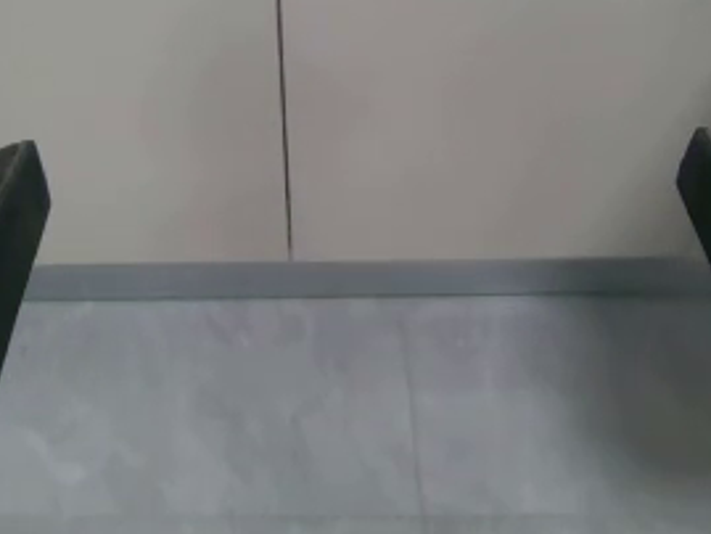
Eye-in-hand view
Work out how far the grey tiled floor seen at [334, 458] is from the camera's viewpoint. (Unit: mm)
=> The depth is 893 mm.
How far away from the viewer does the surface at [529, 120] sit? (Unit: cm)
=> About 81.1 cm.
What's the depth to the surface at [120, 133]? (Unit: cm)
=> 79.2 cm or so.
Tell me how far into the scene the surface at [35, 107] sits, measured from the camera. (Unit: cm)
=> Roughly 76.3 cm.
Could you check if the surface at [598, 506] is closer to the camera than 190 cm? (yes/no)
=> Yes.
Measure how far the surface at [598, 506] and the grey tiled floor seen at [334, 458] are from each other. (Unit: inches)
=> It's about 10.3 in.
